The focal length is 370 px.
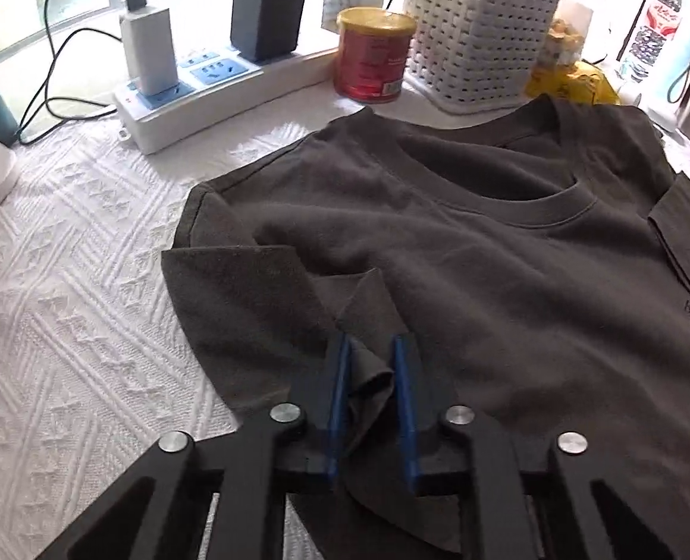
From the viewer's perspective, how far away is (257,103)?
23.1 centimetres

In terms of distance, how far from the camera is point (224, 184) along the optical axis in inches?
7.23

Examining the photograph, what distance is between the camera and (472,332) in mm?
144

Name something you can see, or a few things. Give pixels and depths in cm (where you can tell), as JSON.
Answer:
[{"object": "dark grey T-shirt", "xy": [526, 286], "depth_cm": 15.7}, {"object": "white basket", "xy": [484, 36], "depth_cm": 19.4}, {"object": "white textured tablecloth", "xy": [50, 333]}, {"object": "power strip", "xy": [210, 90], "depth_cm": 20.0}, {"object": "red can", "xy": [374, 54], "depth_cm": 21.5}]

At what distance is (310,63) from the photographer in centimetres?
23.7

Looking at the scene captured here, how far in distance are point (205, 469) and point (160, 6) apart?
0.239 meters

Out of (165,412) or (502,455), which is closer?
(502,455)

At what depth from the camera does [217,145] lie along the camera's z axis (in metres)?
0.207

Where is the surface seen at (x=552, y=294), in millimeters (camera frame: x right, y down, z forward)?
(99, 9, 155)

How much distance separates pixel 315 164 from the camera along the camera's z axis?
7.58 inches

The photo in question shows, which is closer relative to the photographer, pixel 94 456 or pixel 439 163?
pixel 94 456

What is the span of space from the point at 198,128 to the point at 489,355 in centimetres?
21.5

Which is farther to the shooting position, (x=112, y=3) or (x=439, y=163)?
(x=112, y=3)

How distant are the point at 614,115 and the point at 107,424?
398mm

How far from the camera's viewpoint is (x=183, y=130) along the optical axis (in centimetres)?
20.3

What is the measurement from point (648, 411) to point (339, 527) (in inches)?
6.18

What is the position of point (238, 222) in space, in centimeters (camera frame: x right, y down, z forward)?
(-4.9, -2.6, 16.2)

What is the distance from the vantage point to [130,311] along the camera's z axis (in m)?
0.144
